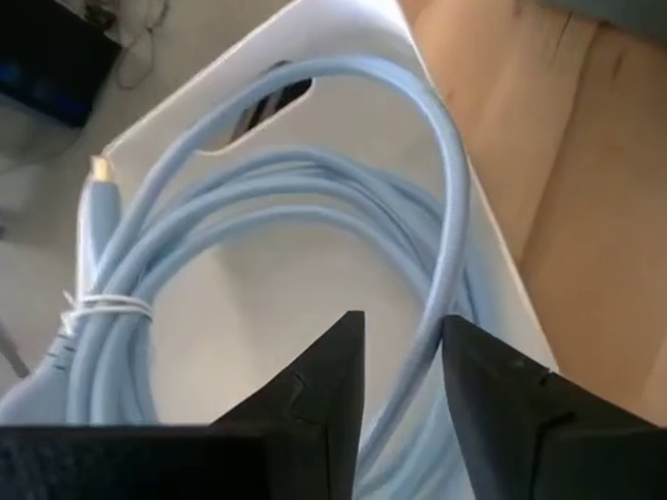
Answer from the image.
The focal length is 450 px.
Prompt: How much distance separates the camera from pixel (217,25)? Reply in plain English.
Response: Seen from the camera, pixel (217,25) lies at a depth of 195.2 cm.

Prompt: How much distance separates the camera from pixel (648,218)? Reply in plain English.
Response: Seen from the camera, pixel (648,218) lies at a depth of 14.8 cm.

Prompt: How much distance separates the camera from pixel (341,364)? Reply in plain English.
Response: Seen from the camera, pixel (341,364) lies at a depth of 7.8 cm.

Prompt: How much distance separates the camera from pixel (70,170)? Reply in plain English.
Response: Seen from the camera, pixel (70,170) lies at a depth of 233.1 cm.

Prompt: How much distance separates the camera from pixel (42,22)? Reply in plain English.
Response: Seen from the camera, pixel (42,22) lies at a depth of 200.2 cm.

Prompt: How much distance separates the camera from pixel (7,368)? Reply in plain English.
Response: Seen from the camera, pixel (7,368) lies at a depth of 221.0 cm.

